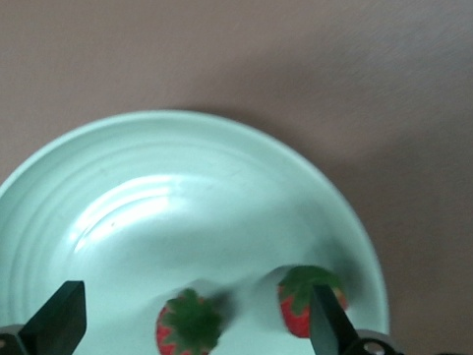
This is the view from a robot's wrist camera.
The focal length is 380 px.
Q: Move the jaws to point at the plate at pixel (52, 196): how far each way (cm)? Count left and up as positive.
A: [+7.2, +4.3]
